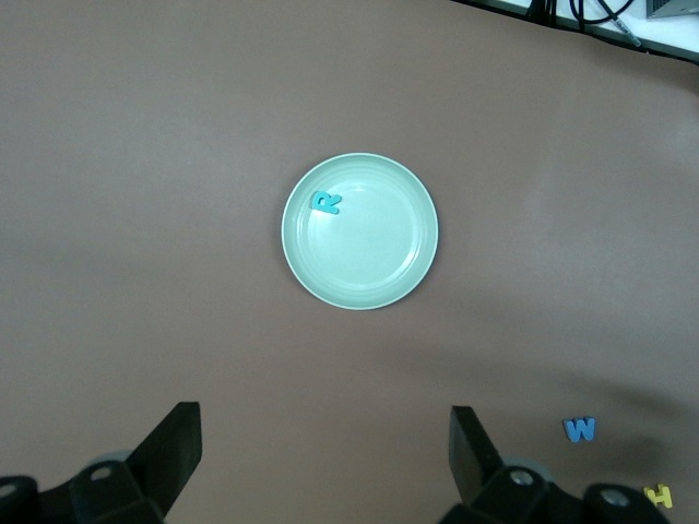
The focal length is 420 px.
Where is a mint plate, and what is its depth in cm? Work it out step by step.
Pixel: (377, 251)
Opposite edges: (281, 231), (438, 231)
Span in the image = 438 − 281 = 157 px
Real span ≈ 20.1 cm
Depth = focal length × real span / span in the image = 420 × 20.1 / 157 = 53.8 cm
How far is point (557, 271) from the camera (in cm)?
56.9
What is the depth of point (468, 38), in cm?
54.8
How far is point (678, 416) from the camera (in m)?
0.584
